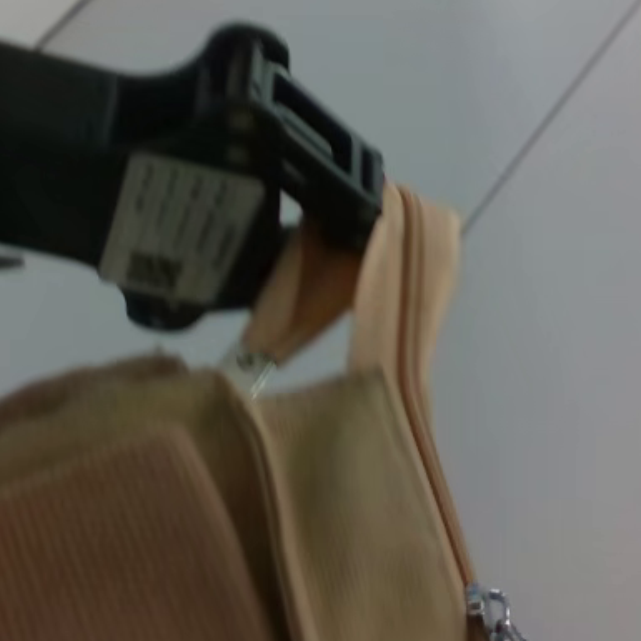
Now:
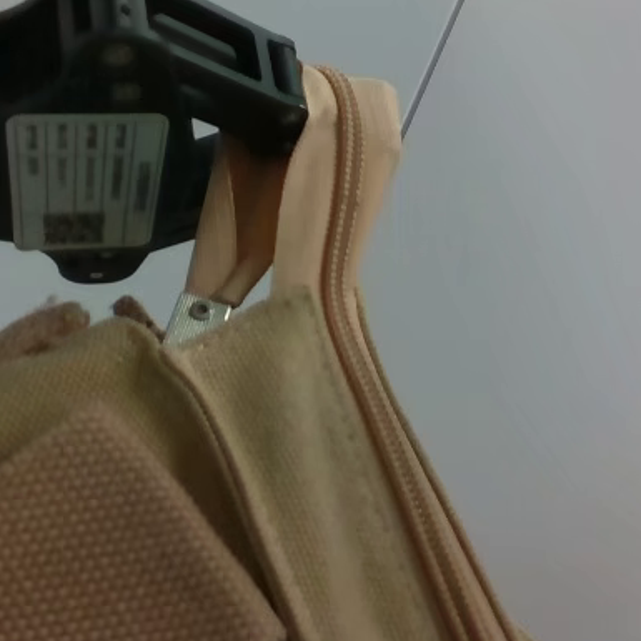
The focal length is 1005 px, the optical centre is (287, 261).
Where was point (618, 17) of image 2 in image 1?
[630, 216]
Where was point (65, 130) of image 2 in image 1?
[176, 177]
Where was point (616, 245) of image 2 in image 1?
[588, 416]
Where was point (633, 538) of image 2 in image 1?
out of view
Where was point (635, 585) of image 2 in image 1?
out of view
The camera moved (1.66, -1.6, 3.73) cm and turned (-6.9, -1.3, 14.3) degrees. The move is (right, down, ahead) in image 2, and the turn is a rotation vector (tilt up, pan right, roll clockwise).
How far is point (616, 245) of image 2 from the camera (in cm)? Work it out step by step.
Match in image 1: (588, 416)
Lens distortion: small
Corrected for the turn = (588, 416) rotated by (6.9, 1.3, -14.3) degrees = (625, 214)
Parallax in y = 214 - 245 = -31 px
Pixels from centre = 214 - 261 = -47 px
Depth = (focal length × move down - pixels from centre × move ahead) / parallax = (1005 × (-1.6) - (-47) × 3.73) / (-31) = (-1608 - (-175.31)) / (-31) = -1432.69 / (-31) = 46.2 cm
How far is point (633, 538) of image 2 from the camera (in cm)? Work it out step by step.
Match in image 1: out of view, so can't triangulate
Depth ≈ 41.2 cm
